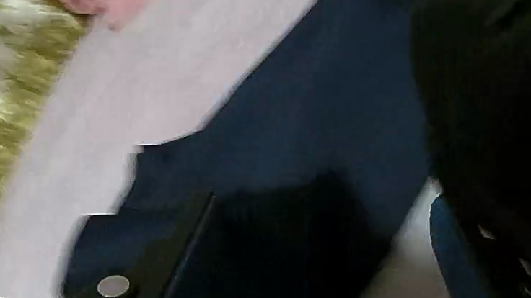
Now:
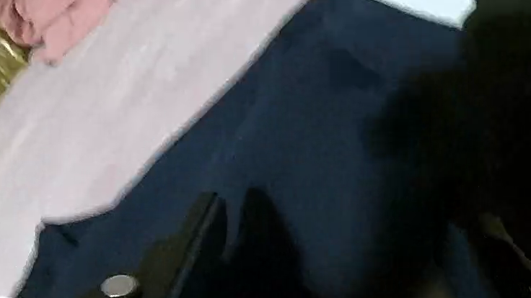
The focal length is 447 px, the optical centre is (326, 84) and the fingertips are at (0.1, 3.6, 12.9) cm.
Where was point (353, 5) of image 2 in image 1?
out of view
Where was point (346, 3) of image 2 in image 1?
out of view
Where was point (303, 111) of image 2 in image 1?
[358, 39]
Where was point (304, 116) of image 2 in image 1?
[359, 43]
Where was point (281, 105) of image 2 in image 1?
[340, 36]
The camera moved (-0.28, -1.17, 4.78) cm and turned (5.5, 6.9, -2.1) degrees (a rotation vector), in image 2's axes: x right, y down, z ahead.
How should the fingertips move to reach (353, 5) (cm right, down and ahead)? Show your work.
In image 1: out of view, so can't triangulate
Depth ≈ 19.2 cm
Right of the camera = (x − centre x) × depth / focal length = (353 − 326) × 19.2 / 447 = 1.2 cm
Down from the camera = (y − centre y) × depth / focal length = (5 − 84) × 19.2 / 447 = -3.4 cm
From the fingertips = (right, down, depth) − fingertips = (1.2, -3.4, 19.2) − (0.1, 3.6, 12.9) = (1.1, -7.0, 6.3) cm
Between the fingers? no
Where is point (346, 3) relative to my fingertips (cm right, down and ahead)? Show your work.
In image 1: out of view, so can't triangulate
Depth ≈ 19.5 cm
Right of the camera = (x − centre x) × depth / focal length = (346 − 326) × 19.5 / 447 = 0.9 cm
Down from the camera = (y − centre y) × depth / focal length = (3 − 84) × 19.5 / 447 = -3.5 cm
From the fingertips = (right, down, depth) − fingertips = (0.9, -3.5, 19.5) − (0.1, 3.6, 12.9) = (0.8, -7.1, 6.6) cm
Between the fingers? no
